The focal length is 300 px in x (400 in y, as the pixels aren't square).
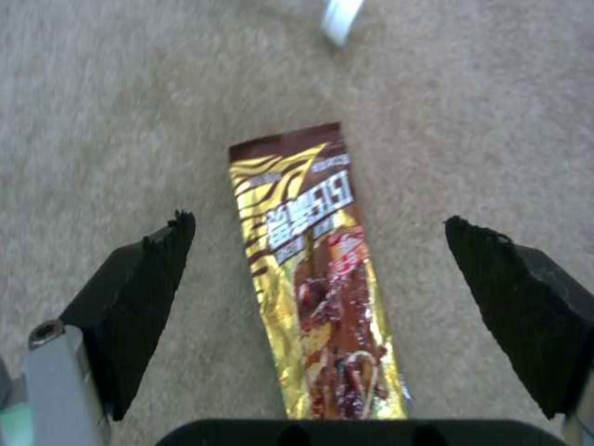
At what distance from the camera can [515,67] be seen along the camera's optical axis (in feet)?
0.832

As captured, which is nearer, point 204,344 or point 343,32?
point 204,344

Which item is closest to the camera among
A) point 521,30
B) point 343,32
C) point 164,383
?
point 164,383

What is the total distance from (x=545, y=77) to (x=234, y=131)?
10.25 inches

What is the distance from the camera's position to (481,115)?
23.7 centimetres

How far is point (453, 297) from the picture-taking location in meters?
0.196

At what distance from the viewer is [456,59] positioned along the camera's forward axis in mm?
248

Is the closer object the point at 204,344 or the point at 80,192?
the point at 204,344

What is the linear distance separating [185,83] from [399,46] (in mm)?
169

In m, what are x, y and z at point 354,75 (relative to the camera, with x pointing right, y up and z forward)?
(0.044, 0.087, 0.234)

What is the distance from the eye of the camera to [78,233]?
0.182m

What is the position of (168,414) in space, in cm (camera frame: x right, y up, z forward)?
(-6.3, -7.0, 14.6)

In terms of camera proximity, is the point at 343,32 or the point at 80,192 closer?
the point at 80,192

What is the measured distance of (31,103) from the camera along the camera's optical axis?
195 millimetres

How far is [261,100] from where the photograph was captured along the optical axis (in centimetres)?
22.1

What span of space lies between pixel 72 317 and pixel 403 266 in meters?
0.177

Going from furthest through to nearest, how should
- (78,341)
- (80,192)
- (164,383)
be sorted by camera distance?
1. (80,192)
2. (164,383)
3. (78,341)

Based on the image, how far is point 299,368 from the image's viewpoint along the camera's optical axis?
0.483 ft

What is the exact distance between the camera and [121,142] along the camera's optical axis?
7.75 inches

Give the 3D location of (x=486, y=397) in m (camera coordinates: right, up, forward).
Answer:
(0.112, -0.078, 0.179)

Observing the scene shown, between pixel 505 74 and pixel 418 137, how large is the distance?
0.099 m

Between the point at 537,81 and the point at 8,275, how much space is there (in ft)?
1.275

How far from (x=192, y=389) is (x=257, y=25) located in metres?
0.198
